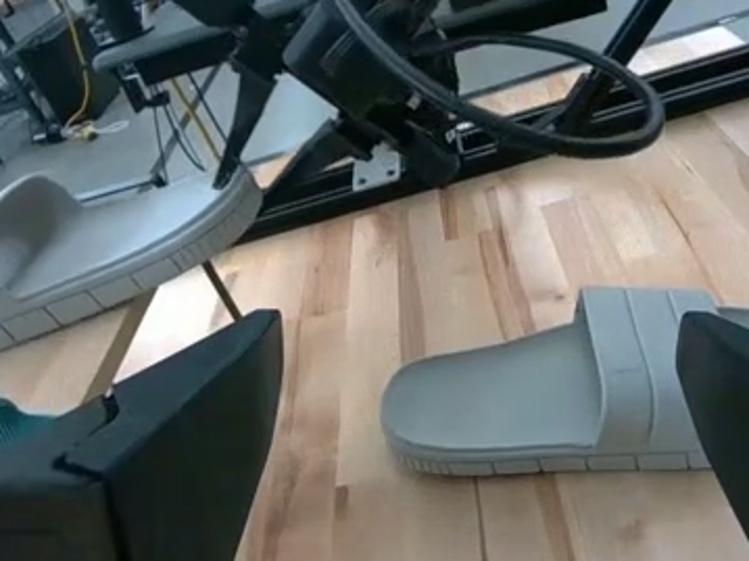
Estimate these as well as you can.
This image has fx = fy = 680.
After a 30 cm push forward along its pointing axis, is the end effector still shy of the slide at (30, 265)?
No

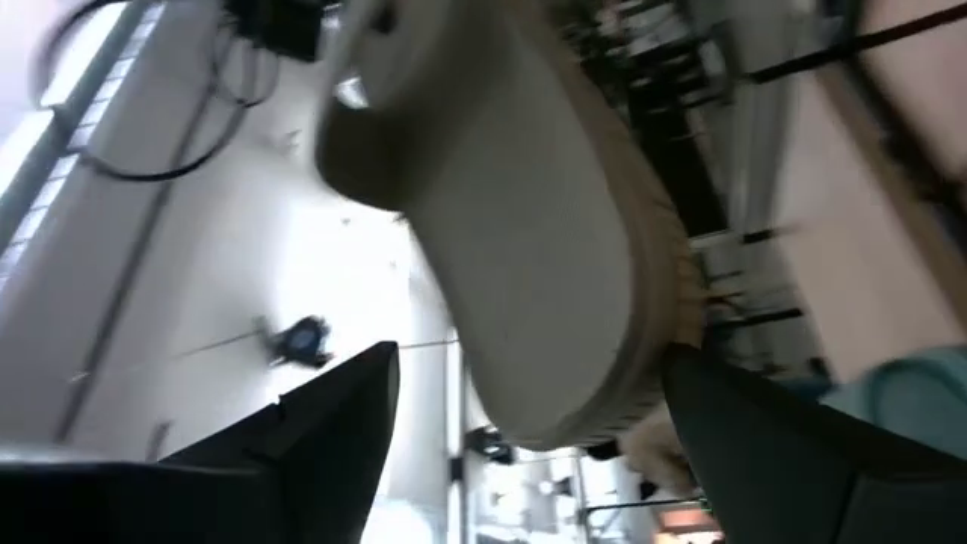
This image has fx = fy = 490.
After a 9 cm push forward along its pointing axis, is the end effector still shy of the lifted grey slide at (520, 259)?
No

